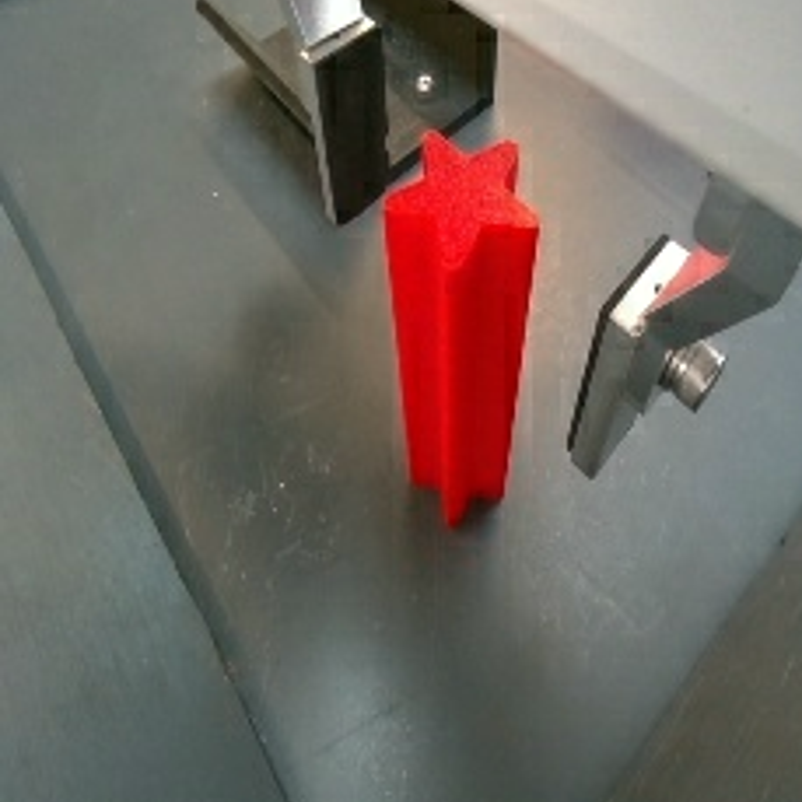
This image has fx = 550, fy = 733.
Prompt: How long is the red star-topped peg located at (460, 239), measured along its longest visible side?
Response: 99 mm.

